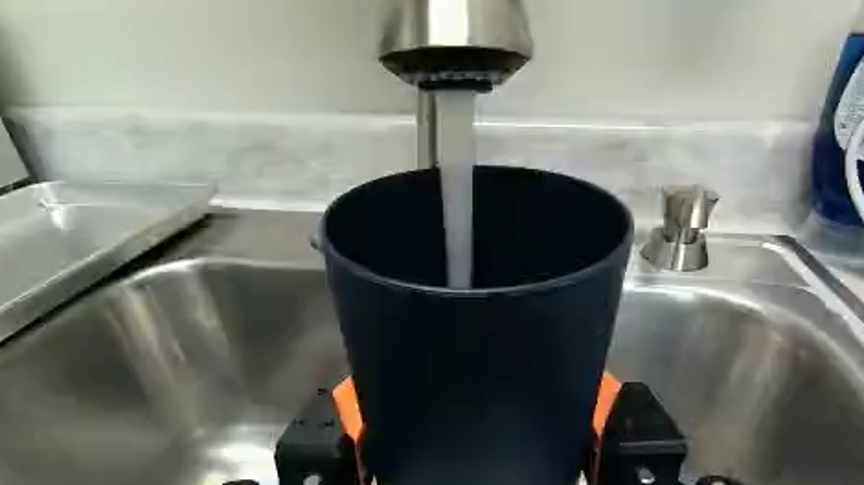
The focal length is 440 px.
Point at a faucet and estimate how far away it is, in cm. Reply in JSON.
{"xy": [675, 245], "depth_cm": 35.6}
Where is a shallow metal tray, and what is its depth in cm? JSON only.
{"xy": [63, 243], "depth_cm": 39.5}
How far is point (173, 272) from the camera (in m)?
0.370
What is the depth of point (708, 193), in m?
0.340
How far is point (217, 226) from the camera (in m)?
0.432
